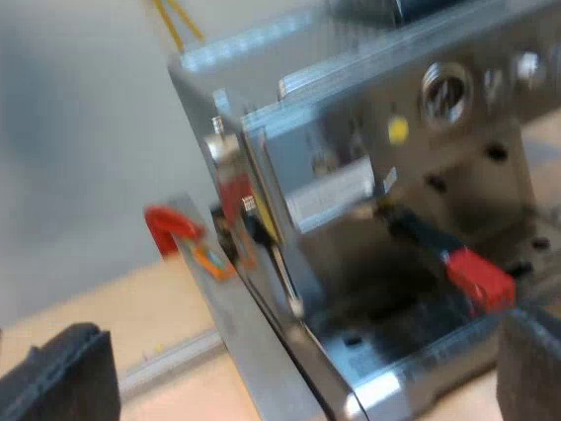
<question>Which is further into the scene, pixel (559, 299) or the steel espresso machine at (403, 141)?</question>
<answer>pixel (559, 299)</answer>
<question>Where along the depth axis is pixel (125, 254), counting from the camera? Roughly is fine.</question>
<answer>117 cm</answer>
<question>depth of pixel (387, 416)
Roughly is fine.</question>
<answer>51 cm</answer>
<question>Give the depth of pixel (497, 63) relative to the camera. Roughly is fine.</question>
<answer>44 cm</answer>
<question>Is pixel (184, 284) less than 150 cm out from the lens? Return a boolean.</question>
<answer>true</answer>
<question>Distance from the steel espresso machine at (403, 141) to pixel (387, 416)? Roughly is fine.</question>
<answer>24 cm</answer>
